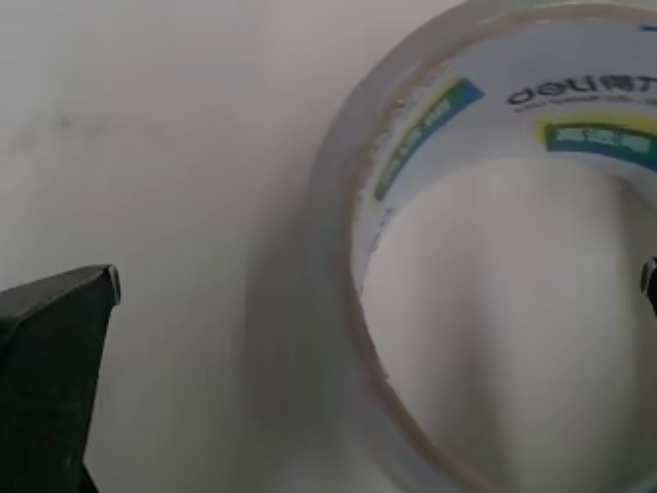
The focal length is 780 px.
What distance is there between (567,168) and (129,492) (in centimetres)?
10.1

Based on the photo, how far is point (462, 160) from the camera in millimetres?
149

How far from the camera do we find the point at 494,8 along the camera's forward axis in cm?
11.5

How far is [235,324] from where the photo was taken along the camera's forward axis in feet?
0.489

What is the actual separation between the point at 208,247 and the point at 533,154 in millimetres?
66

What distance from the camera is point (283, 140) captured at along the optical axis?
0.161m

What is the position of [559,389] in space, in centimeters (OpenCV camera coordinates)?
(4.2, 2.6, 14.0)

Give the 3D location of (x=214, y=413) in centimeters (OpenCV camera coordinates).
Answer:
(-2.1, 3.0, 14.4)

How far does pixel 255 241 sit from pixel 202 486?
0.153 ft

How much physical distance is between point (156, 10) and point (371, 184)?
3.27 inches

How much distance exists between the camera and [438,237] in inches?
5.90

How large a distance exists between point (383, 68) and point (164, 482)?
3.25 inches

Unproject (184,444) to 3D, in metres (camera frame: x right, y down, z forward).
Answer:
(-0.026, 0.036, 0.143)

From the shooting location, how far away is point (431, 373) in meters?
0.142

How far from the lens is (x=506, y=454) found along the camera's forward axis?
13.7cm

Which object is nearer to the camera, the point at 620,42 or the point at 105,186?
the point at 620,42

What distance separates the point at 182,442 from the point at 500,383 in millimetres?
59

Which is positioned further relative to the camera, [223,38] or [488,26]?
[223,38]

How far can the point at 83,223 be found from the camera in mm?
159

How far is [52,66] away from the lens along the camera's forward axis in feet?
0.556
